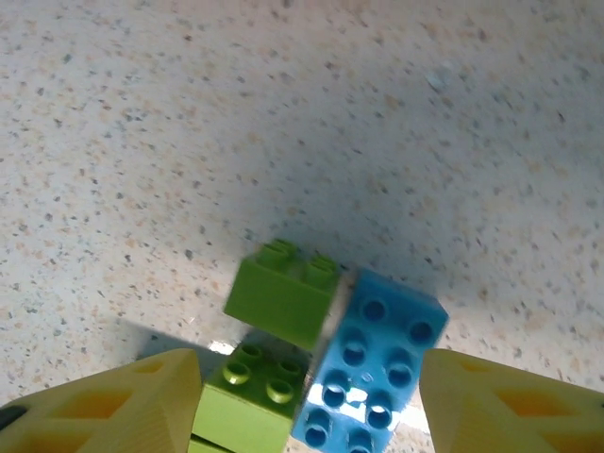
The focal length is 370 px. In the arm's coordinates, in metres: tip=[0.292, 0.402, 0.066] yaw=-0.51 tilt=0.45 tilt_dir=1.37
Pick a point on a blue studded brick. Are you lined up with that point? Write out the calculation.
Blue studded brick: at (373, 368)
Where the gripper would land: (318, 340)
Offset right in the picture ≈ 0.016 m
Offset up in the picture ≈ -0.013 m
Picture right, in the arm's axes = (cos(yaw), sin(yaw)) = (cos(-0.51), sin(-0.51)) = (0.873, -0.488)
Picture up, in the arm's axes = (-sin(yaw), cos(yaw)) = (0.488, 0.873)
Move = offset right × picture right + offset up × picture up = 0.016 × (0.873, -0.488) + (-0.013) × (0.488, 0.873) = (0.008, -0.019) m
New position = tip + move = (0.292, 0.402) + (0.008, -0.019) = (0.300, 0.383) m
Length of the move = √(0.008² + (-0.019)²) = 0.021 m
Lined up (within 0.02 m)? 0.021 ≥ 0.02, so no
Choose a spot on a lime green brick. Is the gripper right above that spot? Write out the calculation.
Lime green brick: at (247, 396)
Where the gripper would land: (318, 340)
Offset right in the picture ≈ -0.024 m
Offset up in the picture ≈ -0.020 m
Picture right, in the arm's axes = (cos(yaw), sin(yaw)) = (cos(-0.51), sin(-0.51)) = (0.873, -0.488)
Picture up, in the arm's axes = (-sin(yaw), cos(yaw)) = (0.488, 0.873)
Move = offset right × picture right + offset up × picture up = -0.024 × (0.873, -0.488) + (-0.020) × (0.488, 0.873) = (-0.031, -0.006) m
New position = tip + move = (0.292, 0.402) + (-0.031, -0.006) = (0.261, 0.396) m
Length of the move = √((-0.031)² + (-0.006)²) = 0.032 m
Lined up (within 0.02 m)? 0.032 ≥ 0.02, so no
